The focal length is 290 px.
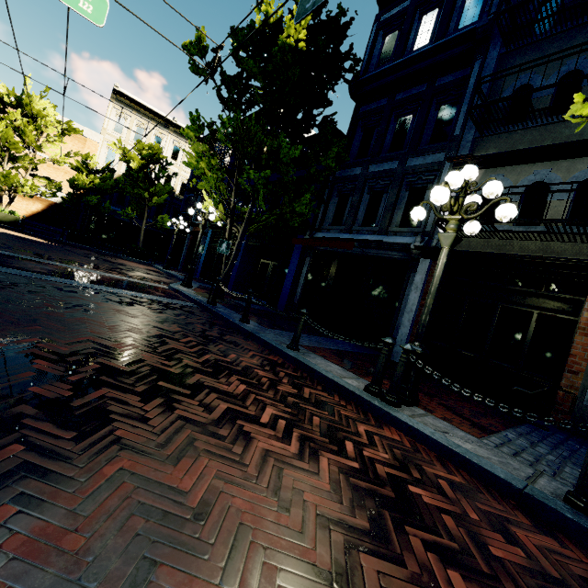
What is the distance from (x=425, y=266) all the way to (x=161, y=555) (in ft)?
28.1

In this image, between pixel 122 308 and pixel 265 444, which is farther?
pixel 122 308

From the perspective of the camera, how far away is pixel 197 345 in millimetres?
4770

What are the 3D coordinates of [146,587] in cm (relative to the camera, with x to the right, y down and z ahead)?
(-60, 119, 119)

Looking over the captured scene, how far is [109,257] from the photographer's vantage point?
701 inches

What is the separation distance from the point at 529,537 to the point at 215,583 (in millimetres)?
2425

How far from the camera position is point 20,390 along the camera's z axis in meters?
2.25

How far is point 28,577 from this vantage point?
1114 millimetres

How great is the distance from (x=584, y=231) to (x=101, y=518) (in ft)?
27.5

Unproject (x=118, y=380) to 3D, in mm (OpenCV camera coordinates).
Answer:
(-1699, 839, 2840)

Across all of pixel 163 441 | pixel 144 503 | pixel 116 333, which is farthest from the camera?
pixel 116 333

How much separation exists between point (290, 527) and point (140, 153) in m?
23.2

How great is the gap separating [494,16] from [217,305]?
38.8ft

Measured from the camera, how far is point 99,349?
3467 millimetres

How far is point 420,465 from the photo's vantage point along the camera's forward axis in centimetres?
291

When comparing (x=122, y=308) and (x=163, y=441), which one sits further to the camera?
(x=122, y=308)

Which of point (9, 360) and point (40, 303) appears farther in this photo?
point (40, 303)

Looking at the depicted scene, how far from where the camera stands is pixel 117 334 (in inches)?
164

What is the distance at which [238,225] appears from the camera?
35.1 ft

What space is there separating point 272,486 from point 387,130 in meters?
12.8

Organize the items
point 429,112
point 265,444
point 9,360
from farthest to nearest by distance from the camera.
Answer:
point 429,112
point 9,360
point 265,444

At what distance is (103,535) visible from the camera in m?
1.35

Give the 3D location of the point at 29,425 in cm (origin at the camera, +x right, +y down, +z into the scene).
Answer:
(-171, 85, 191)
